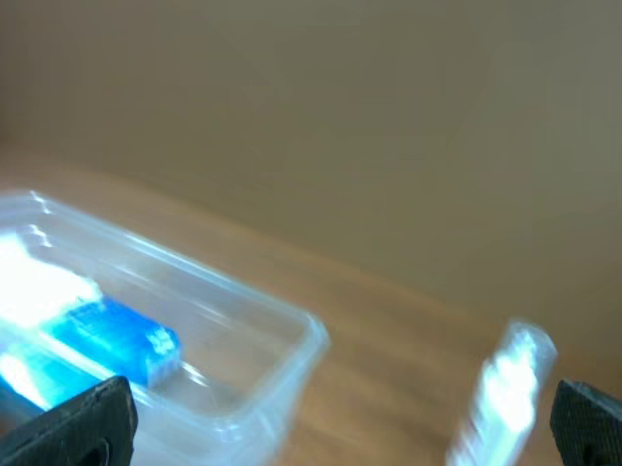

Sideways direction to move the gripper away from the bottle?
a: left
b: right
a
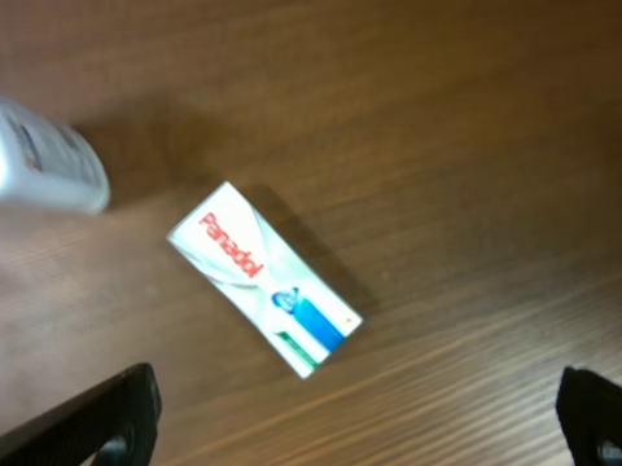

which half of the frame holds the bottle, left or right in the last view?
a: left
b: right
a
